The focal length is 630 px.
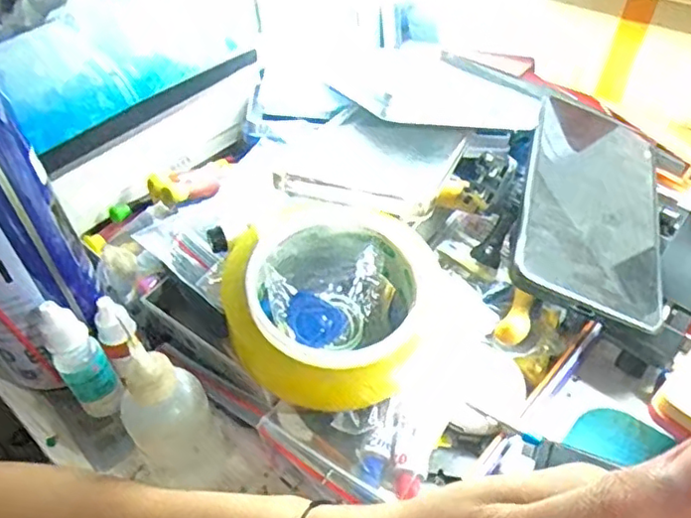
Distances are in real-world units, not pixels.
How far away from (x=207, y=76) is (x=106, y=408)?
245 millimetres

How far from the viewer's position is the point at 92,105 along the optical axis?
36.3 centimetres

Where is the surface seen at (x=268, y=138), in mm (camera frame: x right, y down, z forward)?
(-50, -79, 407)

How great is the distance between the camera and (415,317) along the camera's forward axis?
11.22 inches

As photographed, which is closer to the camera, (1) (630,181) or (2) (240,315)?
(2) (240,315)

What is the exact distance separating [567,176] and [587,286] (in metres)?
0.08

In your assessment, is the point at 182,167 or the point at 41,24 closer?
the point at 41,24

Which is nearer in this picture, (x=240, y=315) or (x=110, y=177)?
(x=240, y=315)

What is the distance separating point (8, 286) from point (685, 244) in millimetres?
337

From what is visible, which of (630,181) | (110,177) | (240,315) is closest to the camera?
(240,315)

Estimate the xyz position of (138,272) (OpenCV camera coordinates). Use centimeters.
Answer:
(-12.3, 0.8, 37.2)

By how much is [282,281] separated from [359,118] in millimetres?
133

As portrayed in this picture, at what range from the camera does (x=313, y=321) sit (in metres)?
0.30

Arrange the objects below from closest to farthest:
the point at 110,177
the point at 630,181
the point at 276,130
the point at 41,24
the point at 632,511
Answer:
the point at 632,511 < the point at 41,24 < the point at 630,181 < the point at 276,130 < the point at 110,177

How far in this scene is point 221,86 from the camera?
49.7 cm

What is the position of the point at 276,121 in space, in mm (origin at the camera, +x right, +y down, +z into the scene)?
(-46, -92, 420)

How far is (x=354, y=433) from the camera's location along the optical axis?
0.29 m

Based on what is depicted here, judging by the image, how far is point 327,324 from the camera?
306 mm

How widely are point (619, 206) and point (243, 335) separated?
21.4 centimetres

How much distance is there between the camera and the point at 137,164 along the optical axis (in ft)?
1.56

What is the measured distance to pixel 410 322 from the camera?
0.28 metres

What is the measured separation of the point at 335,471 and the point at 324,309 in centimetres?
7.6

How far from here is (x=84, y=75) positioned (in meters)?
0.34
